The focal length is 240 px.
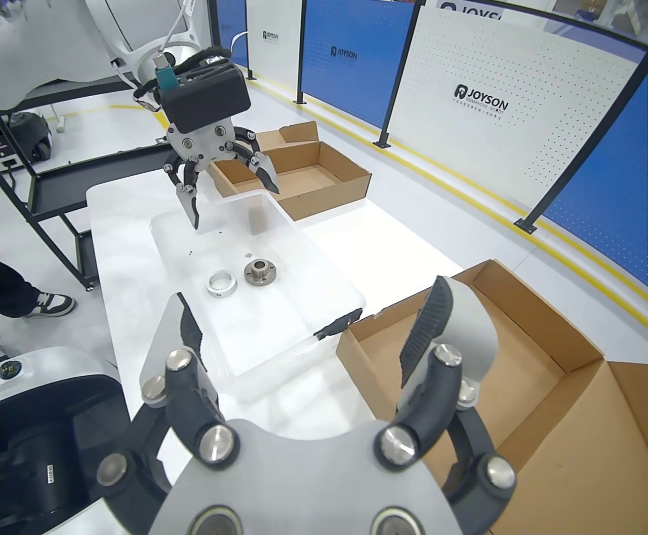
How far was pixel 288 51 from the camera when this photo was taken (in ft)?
8.501

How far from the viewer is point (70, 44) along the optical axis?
0.810 ft

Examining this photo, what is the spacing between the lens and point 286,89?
293.9 cm

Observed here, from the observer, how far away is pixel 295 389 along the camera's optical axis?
12.55 inches

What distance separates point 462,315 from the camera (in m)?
0.081

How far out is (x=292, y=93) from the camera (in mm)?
2872

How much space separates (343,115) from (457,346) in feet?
9.906

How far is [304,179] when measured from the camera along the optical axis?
2.178 ft

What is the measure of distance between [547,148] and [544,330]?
1792mm

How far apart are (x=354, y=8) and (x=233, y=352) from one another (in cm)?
277.2

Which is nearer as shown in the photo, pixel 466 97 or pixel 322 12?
pixel 466 97

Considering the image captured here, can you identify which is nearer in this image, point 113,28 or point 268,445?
point 268,445

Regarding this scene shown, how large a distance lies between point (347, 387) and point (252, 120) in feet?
9.346

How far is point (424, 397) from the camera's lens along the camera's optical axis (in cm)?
6.9

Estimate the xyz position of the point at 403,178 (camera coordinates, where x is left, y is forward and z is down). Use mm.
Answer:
(-748, 2091, -782)

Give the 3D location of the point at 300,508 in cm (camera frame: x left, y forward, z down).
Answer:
(0.3, 4.8, 4.8)

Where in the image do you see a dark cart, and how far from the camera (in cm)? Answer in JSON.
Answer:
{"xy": [56, 192], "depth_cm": 100.9}

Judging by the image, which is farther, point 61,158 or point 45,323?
point 61,158

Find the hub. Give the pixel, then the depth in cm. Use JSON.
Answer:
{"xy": [259, 271], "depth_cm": 41.7}
